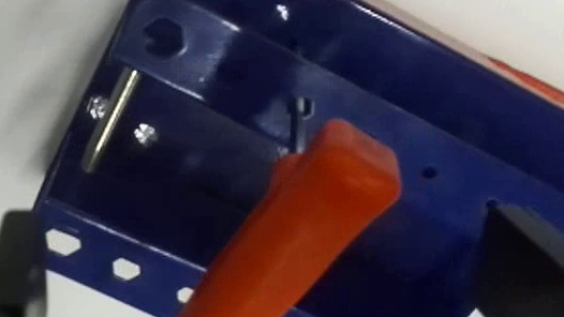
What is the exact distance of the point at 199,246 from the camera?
0.941 ft

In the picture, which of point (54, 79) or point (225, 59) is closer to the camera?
point (225, 59)

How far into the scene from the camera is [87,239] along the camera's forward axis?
0.902 ft

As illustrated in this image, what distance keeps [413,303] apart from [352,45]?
10.0 cm

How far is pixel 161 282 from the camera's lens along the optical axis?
0.930 feet

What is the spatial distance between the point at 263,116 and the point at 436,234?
79 millimetres

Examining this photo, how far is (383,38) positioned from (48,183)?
12.9 centimetres

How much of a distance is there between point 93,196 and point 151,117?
0.04 m

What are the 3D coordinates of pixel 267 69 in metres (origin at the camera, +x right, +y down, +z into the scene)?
(-0.006, -0.030, 0.267)

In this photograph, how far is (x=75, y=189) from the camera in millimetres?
278

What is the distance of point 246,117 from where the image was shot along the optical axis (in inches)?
10.77

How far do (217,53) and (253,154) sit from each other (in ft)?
0.15

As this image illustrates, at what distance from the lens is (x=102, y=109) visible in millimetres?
279

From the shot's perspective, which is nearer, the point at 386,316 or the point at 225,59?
the point at 225,59

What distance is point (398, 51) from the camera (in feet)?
0.95

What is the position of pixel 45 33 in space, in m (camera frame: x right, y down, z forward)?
(-0.100, -0.054, 0.327)

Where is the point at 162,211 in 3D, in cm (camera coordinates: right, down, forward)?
(-4.5, 2.0, 29.0)

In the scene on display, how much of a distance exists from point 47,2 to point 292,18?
109 mm

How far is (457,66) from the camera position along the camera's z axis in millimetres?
292

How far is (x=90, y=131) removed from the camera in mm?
281
